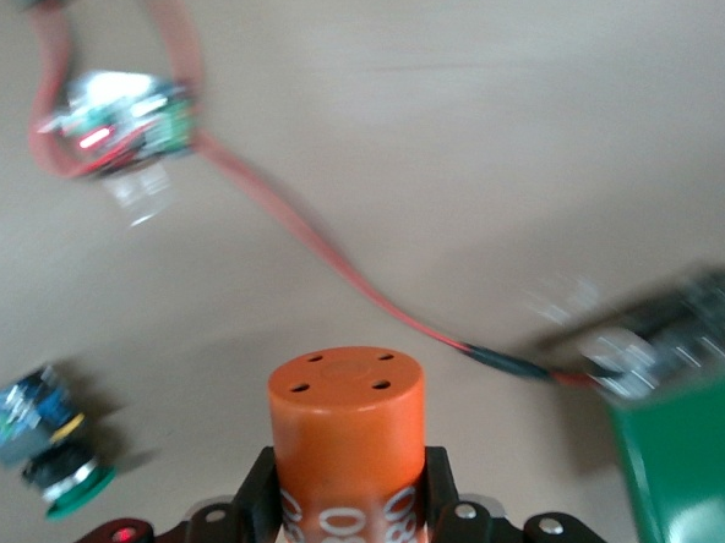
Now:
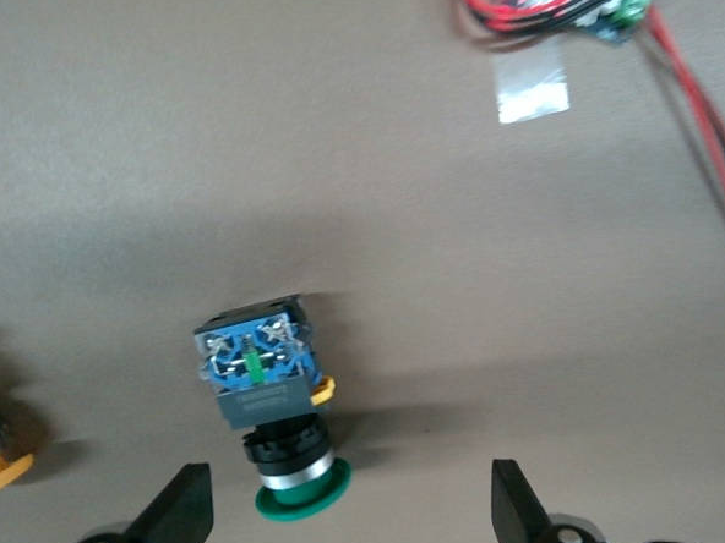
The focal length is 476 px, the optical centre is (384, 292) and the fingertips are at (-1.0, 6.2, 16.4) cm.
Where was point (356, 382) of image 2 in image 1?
[107, 411]
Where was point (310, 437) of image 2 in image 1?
[72, 454]
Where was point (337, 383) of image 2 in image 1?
[94, 415]
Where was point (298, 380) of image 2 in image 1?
[32, 431]
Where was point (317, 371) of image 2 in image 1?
[65, 414]
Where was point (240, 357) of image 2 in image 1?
out of view
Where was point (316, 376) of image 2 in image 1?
[61, 418]
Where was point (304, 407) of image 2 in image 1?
[46, 445]
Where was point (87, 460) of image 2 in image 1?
out of view
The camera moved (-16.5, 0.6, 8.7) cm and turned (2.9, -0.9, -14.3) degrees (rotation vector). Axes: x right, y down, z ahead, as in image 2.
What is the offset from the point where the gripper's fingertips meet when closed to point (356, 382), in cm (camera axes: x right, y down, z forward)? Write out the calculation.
Match in image 1: (107, 411)
Lens distortion: small
Without the rotation = (107, 411) rotated by (-2.9, 0.9, 14.3) degrees = (90, 364)
Parallax in x = 90 − 356 = -266 px
Pixels from centre = 90 − 384 = -294 px
Depth = (focal length × move right − pixels from centre × move ahead) ÷ parallax = (476 × (-16.5) − (-294) × 8.7) ÷ (-266) = (-7854 − (-2557.8)) ÷ (-266) = -5296.2 ÷ (-266) = 19.9 cm
Right of the camera = (x − centre x) × depth ÷ focal length = (356 − 384) × 19.9 ÷ 476 = -1.2 cm
Down from the camera = (y − centre y) × depth ÷ focal length = (382 − 292) × 19.9 ÷ 476 = 3.8 cm
From the fingertips = (right, down, depth) − fingertips = (-1.2, 3.8, 19.9) − (-1.0, 6.2, 16.4) = (-0.2, -2.4, 3.5) cm
Between the fingers? no
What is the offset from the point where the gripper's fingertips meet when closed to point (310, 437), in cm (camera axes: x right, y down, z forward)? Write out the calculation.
Match in image 1: (72, 454)
Lens distortion: small
Without the rotation = (72, 454) rotated by (-2.9, 0.9, 14.3) degrees = (45, 397)
Parallax in x = 45 − 310 = -265 px
Pixels from centre = 45 − 384 = -339 px
Depth = (focal length × move right − pixels from centre × move ahead) ÷ parallax = (476 × (-16.5) − (-339) × 8.7) ÷ (-265) = (-7854 − (-2949.3)) ÷ (-265) = -4904.7 ÷ (-265) = 18.5 cm
Right of the camera = (x − centre x) × depth ÷ focal length = (310 − 384) × 18.5 ÷ 476 = -2.9 cm
Down from the camera = (y − centre y) × depth ÷ focal length = (437 − 292) × 18.5 ÷ 476 = 5.6 cm
From the fingertips = (right, down, depth) − fingertips = (-2.9, 5.6, 18.5) − (-1.0, 6.2, 16.4) = (-1.9, -0.6, 2.1) cm
Between the fingers? no
